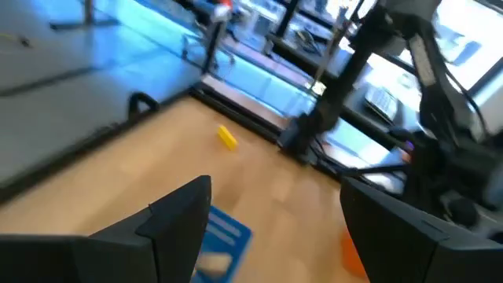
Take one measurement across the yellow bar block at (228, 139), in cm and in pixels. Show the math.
True size ≈ 7.4 cm
Edge pixels: (218, 127), (235, 147)
Size in the image = sqrt((235 - 218)^2 + (147 - 127)^2) = 26 px
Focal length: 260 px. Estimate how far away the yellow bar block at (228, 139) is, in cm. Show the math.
Depth = focal length * true size / size in the image = 260 * 7.4 / 26 = 74.0 cm
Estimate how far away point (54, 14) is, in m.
2.61
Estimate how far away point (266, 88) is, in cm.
313.8
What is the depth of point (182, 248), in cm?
7.5
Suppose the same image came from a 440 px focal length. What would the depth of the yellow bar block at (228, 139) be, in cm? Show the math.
Depth = focal length * true size / size in the image = 440 * 7.4 / 26 = 125.2 cm
